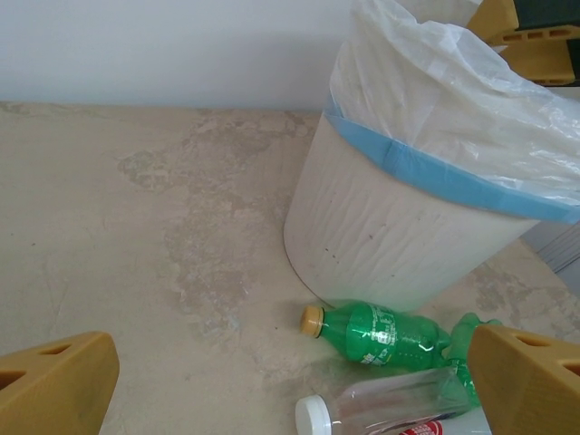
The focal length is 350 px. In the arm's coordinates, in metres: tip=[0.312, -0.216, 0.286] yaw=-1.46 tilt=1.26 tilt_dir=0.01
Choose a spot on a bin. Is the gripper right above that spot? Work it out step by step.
Bin: at (391, 226)
Spot straight below the gripper: below the image
Gap right in the image ≈ 0.124 m
Gap up in the image ≈ 0.169 m
Image right, in the arm's axes = (cos(yaw), sin(yaw)) = (cos(-1.46), sin(-1.46)) = (0.111, -0.994)
Image up, in the arm's axes = (-sin(yaw), cos(yaw)) = (0.994, 0.111)
Move = gap right · image right + gap up · image up = 0.124 · (0.111, -0.994) + 0.169 · (0.994, 0.111) = (0.182, -0.104) m
New position = tip + move = (0.312, -0.216) + (0.182, -0.104) = (0.494, -0.320) m
Distance to move = √(0.182² + (-0.104)²) = 0.210 m
Lined up (within 0.02 m)? 0.210 ≥ 0.02, so no
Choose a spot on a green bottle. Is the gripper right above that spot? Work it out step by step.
Green bottle: at (380, 332)
Spot straight below the gripper: below the image
Gap right in the image ≈ 0.162 m
Gap up in the image ≈ 0.127 m
Image right, in the arm's axes = (cos(yaw), sin(yaw)) = (cos(-1.46), sin(-1.46)) = (0.111, -0.994)
Image up, in the arm's axes = (-sin(yaw), cos(yaw)) = (0.994, 0.111)
Move = gap right · image right + gap up · image up = 0.162 · (0.111, -0.994) + 0.127 · (0.994, 0.111) = (0.144, -0.147) m
New position = tip + move = (0.312, -0.216) + (0.144, -0.147) = (0.456, -0.363) m
Distance to move = √(0.144² + (-0.147)²) = 0.206 m
Lined up (within 0.02 m)? 0.206 ≥ 0.02, so no
